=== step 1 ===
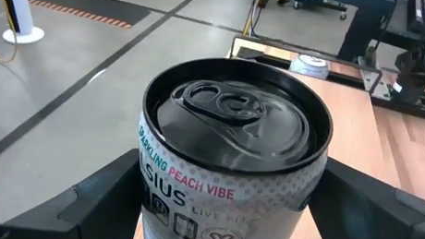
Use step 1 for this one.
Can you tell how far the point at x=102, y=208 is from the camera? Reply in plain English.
The distance between the lens and the point at x=102, y=208 is 6.7 cm.
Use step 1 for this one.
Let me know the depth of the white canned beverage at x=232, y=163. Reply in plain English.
The range from the camera to the white canned beverage at x=232, y=163 is 7.7 cm.
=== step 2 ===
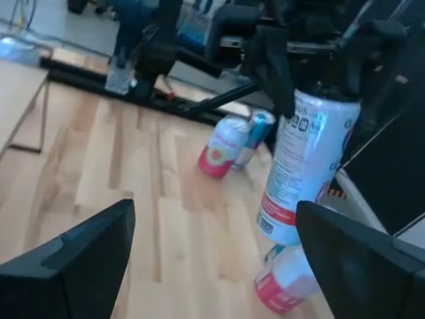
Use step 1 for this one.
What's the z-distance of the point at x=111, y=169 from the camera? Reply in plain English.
Relative to the camera, the point at x=111, y=169 sits at a depth of 8.5 cm.
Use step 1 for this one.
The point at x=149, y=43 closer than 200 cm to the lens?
No.
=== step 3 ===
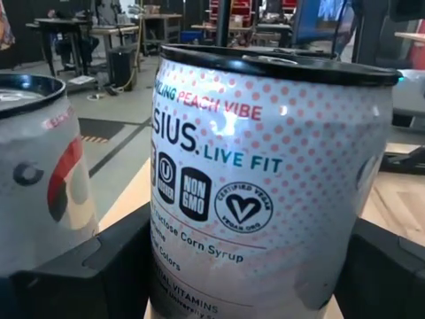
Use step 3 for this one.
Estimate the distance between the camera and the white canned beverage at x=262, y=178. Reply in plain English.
The distance from the camera to the white canned beverage at x=262, y=178 comes out to 5.8 cm.
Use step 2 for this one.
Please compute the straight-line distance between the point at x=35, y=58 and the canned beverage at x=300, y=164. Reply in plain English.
The canned beverage at x=300, y=164 lies at a distance from the point at x=35, y=58 of about 45.7 cm.
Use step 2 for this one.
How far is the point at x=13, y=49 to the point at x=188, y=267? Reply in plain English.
The Euclidean distance from the point at x=13, y=49 to the point at x=188, y=267 measures 43.6 cm.
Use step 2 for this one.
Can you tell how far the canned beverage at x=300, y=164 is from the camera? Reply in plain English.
The canned beverage at x=300, y=164 lies at roughly 26.3 cm from the camera.
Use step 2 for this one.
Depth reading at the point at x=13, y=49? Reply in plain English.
From the lens, the point at x=13, y=49 is about 43.0 cm away.
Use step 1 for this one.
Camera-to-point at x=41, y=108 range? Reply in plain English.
Along the camera's viewing axis, the point at x=41, y=108 is 174.4 cm out.
